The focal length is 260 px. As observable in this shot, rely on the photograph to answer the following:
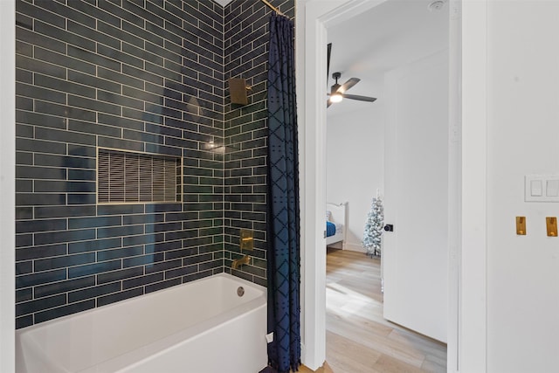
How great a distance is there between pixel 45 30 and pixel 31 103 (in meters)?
0.43

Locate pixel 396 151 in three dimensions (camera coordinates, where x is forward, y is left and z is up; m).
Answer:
(2.47, -1.10, 0.33)

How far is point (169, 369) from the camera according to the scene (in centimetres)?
126

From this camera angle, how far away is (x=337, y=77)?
3635mm

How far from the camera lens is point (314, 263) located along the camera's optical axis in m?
1.83

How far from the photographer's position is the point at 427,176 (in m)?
2.26

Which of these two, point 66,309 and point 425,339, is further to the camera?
point 425,339

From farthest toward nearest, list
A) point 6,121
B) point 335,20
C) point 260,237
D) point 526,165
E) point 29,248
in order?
point 260,237 → point 335,20 → point 29,248 → point 526,165 → point 6,121

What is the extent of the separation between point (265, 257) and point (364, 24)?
7.56 feet

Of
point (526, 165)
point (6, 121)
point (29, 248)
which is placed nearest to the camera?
point (6, 121)

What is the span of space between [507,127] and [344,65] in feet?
8.36

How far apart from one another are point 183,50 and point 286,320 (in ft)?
7.10

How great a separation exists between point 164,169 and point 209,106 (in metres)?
0.68

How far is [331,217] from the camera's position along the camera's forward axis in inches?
224

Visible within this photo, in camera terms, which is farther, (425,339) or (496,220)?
(425,339)

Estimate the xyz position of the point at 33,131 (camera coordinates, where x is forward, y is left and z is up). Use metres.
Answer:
(1.42, 1.34, 0.30)

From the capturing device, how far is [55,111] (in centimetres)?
149

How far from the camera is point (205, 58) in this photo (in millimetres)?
2250

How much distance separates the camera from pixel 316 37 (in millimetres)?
1799

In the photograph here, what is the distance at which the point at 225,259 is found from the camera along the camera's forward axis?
237 cm

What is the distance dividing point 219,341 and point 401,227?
181cm

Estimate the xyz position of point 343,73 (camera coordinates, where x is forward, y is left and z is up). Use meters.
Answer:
(3.59, -0.88, 1.54)

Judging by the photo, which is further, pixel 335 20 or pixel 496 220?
pixel 335 20
